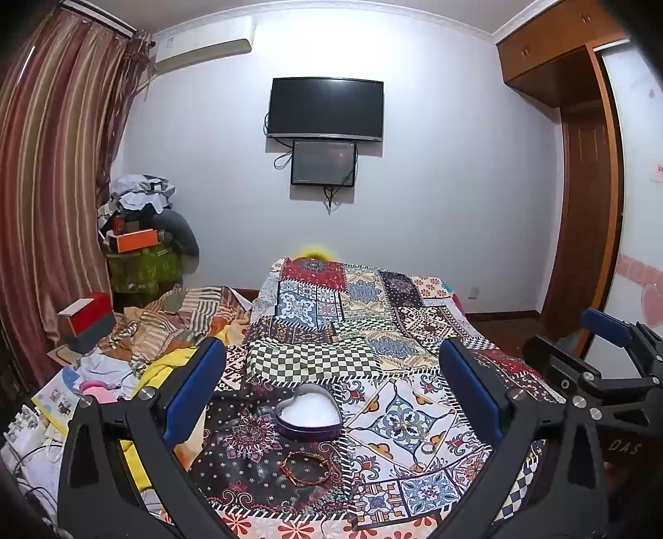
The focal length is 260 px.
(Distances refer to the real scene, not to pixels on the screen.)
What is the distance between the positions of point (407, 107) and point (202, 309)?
1.738 metres

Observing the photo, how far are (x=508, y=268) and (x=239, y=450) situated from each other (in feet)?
7.258

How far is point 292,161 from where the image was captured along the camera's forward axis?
4.850ft

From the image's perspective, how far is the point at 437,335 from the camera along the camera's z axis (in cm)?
72.5

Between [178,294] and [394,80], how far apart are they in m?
1.877

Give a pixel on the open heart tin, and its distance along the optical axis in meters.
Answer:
(308, 416), 0.330 meters

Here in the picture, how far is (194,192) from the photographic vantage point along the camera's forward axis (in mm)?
1570

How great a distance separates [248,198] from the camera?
160.3 centimetres

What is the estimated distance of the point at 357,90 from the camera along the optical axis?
1.353m

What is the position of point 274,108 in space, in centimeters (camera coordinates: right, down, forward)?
(-37.6, -101.6, 138.4)

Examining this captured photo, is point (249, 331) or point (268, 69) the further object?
point (268, 69)

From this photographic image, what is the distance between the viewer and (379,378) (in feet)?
1.386

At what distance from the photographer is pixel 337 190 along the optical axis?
1.600m

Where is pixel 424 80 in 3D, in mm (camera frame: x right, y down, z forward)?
(653, -1332, 1373)

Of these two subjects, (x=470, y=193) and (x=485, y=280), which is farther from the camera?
(x=485, y=280)

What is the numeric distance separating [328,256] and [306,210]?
0.346 meters

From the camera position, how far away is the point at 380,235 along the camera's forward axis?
1.689 m

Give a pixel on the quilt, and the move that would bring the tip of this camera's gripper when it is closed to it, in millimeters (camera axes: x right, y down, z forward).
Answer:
[315,323], offset (-51, 135, 628)

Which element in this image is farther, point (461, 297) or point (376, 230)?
point (461, 297)
